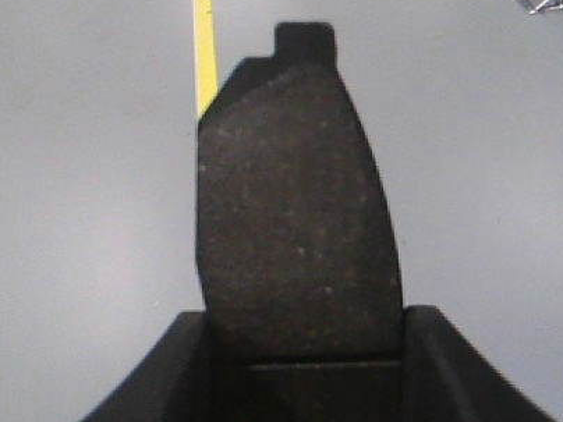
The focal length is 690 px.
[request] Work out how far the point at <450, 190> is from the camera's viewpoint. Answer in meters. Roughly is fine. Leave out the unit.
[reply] 1.44
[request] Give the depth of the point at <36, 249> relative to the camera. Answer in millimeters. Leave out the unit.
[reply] 1413
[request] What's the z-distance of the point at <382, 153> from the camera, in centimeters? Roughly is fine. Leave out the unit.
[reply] 151
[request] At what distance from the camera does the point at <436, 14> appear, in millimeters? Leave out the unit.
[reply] 1851
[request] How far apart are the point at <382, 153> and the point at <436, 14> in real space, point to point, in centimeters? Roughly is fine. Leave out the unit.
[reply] 57
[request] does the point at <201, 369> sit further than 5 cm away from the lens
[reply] Yes.
